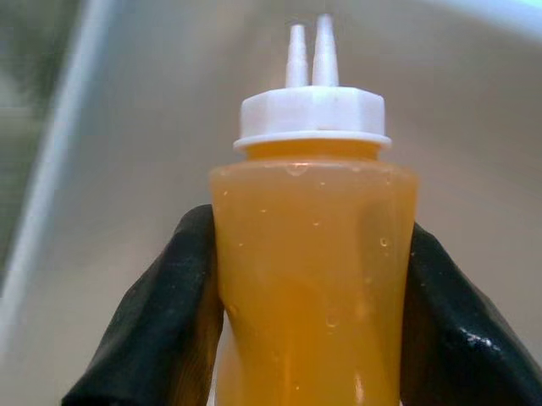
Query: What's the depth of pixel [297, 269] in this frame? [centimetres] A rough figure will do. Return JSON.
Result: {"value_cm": 6}
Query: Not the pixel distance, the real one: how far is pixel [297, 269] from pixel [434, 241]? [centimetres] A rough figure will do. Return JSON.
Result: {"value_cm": 3}
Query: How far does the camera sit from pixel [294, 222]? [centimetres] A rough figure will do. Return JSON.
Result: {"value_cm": 6}
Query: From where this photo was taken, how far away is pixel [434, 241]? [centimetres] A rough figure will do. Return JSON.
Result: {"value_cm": 7}
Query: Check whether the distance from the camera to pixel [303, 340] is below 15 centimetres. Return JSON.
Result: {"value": true}
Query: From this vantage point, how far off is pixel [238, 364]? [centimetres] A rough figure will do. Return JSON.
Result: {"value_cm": 7}
